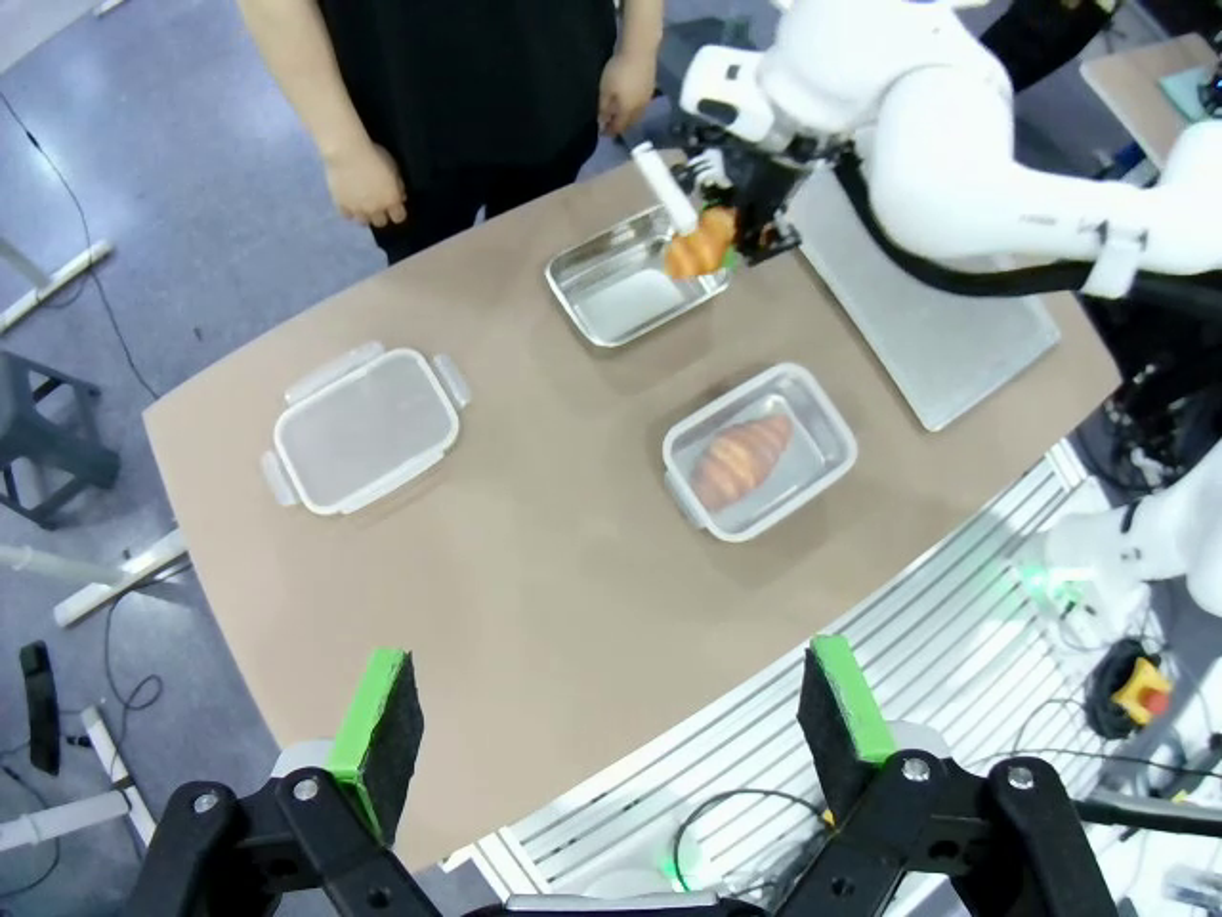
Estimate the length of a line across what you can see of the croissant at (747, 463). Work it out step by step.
True span ≈ 6.5 cm
Edge pixels: (724, 432), (762, 483)
Span in pixels = √((762 − 724)² + (483 − 432)²) = 64 px
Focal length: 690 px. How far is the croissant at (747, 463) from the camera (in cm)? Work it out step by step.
Depth = focal length × true span / span in pixels = 690 × 6.5 / 64 = 70.1 cm
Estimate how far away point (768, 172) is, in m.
0.488
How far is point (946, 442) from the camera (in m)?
0.774
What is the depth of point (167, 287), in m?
1.654
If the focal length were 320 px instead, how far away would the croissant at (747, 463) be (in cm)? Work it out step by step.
Depth = focal length × true span / span in pixels = 320 × 6.5 / 64 = 32.5 cm
